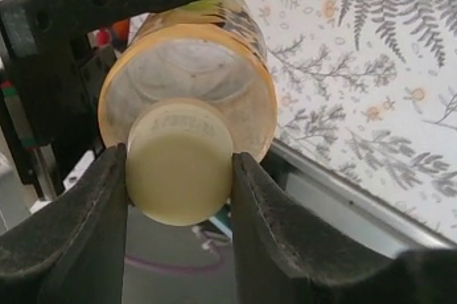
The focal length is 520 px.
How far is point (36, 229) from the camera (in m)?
0.086
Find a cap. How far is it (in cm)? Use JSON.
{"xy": [180, 140], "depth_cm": 14.0}
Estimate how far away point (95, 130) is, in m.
0.259
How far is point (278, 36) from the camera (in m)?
0.495
